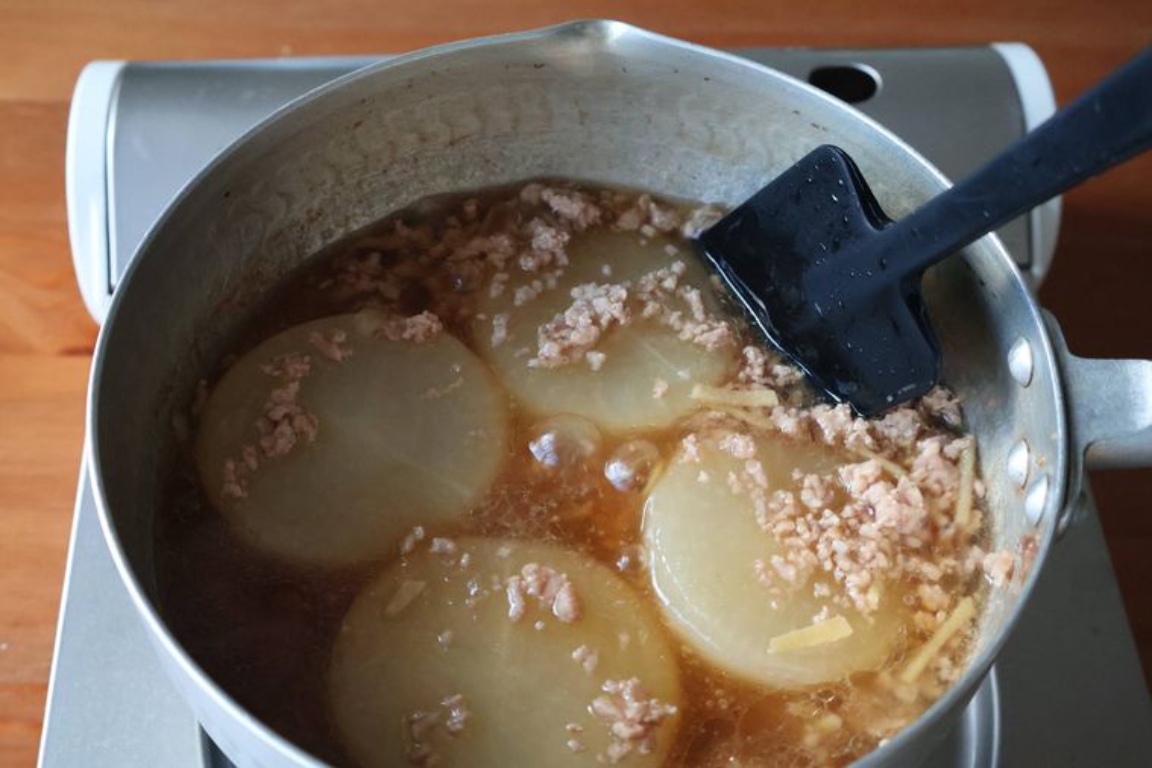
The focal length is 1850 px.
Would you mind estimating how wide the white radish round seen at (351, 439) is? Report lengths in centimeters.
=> 6.7 cm
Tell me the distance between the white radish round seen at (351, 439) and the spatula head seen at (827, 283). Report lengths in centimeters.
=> 10.7 cm
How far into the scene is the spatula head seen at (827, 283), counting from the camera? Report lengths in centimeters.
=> 39.7 cm
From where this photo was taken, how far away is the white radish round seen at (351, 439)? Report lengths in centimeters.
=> 39.3 cm
